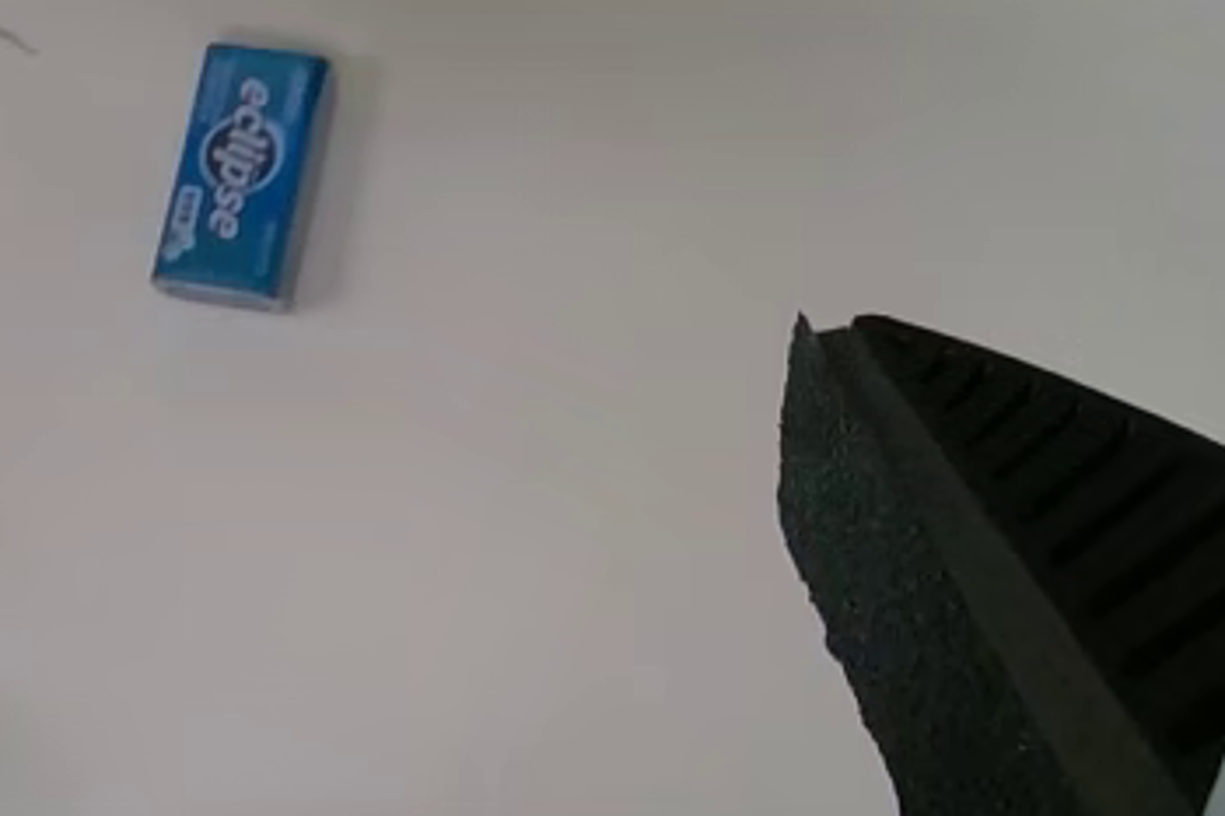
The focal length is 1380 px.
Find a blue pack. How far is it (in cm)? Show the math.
Location: (243, 169)
Opposite edges: (219, 299), (262, 50)
Size in the image = √((262 − 219)² + (299 − 50)²) = 253 px
Real size ≈ 7.8 cm
Distance = focal length × real size ÷ size in the image = 1380 × 7.8 ÷ 253 = 42.5 cm
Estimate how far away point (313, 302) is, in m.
0.418
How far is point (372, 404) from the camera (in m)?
0.407
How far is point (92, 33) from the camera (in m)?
0.448
